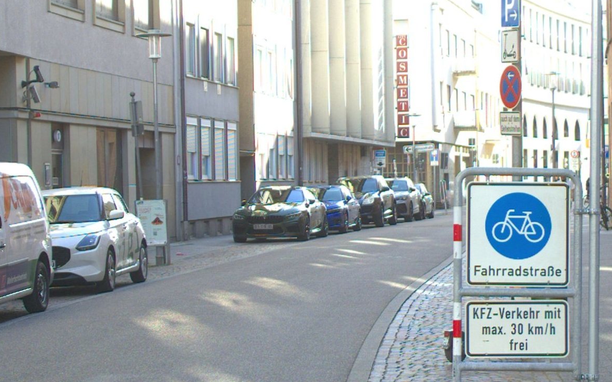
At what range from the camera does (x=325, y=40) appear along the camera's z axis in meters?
61.6

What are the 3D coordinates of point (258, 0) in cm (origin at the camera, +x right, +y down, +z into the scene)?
(-146, -577, 5447)

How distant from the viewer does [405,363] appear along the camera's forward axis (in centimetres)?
1494

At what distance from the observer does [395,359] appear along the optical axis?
15296 millimetres

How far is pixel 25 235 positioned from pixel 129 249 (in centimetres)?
523

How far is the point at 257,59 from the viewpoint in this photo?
5442cm

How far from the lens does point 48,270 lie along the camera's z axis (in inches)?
820

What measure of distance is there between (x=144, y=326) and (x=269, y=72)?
3639 cm

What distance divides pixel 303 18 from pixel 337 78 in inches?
233

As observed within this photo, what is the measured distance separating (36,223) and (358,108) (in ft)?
159

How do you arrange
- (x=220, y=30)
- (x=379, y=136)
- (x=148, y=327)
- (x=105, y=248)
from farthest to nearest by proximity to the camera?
(x=379, y=136) → (x=220, y=30) → (x=105, y=248) → (x=148, y=327)

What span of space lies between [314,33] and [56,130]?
91.3ft

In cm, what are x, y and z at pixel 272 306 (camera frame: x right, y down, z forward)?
(-40, 134, 2094)

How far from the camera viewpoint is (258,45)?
5448cm

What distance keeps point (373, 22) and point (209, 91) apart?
86.8 ft

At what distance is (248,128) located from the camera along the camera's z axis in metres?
51.2

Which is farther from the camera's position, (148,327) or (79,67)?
(79,67)

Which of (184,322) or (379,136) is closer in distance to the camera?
(184,322)

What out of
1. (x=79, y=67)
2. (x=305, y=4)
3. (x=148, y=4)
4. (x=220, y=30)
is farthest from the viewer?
(x=305, y=4)

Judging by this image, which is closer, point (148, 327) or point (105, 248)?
point (148, 327)

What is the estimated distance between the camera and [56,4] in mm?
34622

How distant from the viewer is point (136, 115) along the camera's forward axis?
39.8m

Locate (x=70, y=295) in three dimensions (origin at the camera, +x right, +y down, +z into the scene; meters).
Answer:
(-3.23, 1.42, 24.58)
